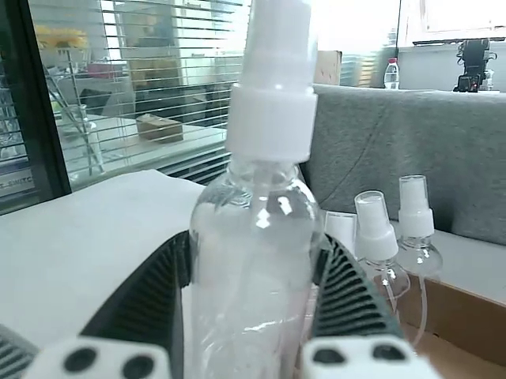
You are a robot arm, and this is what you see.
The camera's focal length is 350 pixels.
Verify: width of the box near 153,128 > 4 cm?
Yes

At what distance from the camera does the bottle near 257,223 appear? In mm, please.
106 mm

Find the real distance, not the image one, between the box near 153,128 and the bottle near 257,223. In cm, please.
85.6 cm

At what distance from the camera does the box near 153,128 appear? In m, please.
0.901 m

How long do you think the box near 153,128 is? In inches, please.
5.0 in

